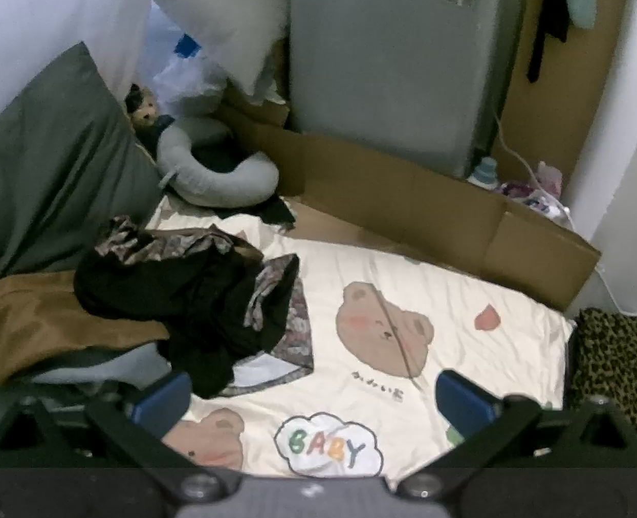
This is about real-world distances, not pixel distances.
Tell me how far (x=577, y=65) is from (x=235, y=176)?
897 millimetres

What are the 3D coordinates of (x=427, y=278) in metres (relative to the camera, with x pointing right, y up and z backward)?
(0.243, -0.042, -0.826)

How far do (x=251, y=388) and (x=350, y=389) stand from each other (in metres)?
0.170

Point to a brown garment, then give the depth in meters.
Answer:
(35, 323), 0.467 meters

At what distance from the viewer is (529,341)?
70.3 cm

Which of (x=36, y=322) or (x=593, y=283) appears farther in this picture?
(x=593, y=283)

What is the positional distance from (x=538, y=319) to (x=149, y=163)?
94.2 cm

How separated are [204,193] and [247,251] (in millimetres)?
171

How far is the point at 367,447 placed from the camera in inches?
21.71

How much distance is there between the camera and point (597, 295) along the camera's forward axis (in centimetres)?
70.2

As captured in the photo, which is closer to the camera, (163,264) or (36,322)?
(36,322)

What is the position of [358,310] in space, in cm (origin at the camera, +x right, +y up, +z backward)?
(8.1, -10.3, -76.0)

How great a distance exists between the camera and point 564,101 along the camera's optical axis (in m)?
0.766

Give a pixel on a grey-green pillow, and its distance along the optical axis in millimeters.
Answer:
(35, 169), 561 millimeters

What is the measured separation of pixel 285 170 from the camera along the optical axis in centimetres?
98.2

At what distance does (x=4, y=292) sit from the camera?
48.4cm

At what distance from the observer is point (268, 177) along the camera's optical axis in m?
0.907

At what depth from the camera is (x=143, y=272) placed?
69.1 centimetres

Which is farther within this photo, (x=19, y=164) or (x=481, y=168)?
(x=481, y=168)

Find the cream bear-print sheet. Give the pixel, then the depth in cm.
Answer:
(469, 359), 68.3 cm

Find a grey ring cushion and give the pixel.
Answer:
(219, 179)
